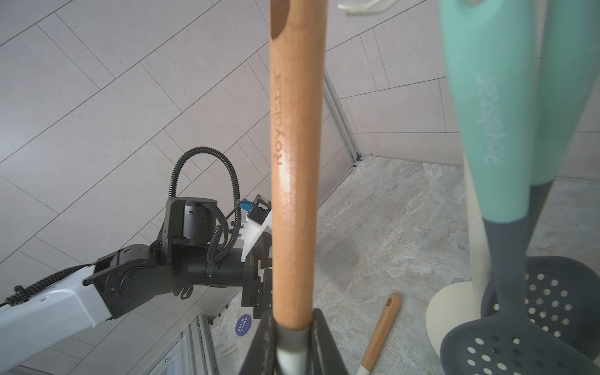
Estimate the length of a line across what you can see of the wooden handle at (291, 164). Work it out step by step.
True span ≈ 1.4 cm
Edges: (271, 164), (319, 165)
Span in pixels = √((319 − 271)² + (165 − 164)²) = 48 px
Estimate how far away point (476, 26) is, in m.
0.062
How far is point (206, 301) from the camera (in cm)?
67.4
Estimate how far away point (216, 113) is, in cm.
57.1
